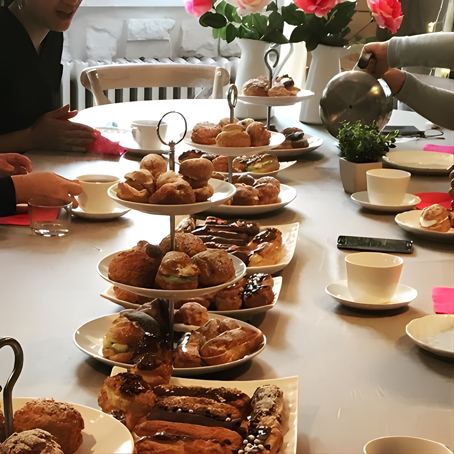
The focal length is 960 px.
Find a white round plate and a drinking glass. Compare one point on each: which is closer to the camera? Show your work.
White round plate: at (102, 324), depth ≈ 148.7 cm
Drinking glass: at (49, 216), depth ≈ 191.2 cm
Compare the depths: 148.7 < 191.2
Closer: white round plate
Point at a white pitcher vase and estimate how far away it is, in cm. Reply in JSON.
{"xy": [253, 71], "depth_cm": 269.9}
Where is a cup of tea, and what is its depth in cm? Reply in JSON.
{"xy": [373, 276], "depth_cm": 158.9}
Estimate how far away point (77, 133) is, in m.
2.439
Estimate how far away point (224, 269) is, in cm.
144.0
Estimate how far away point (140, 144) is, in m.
2.417
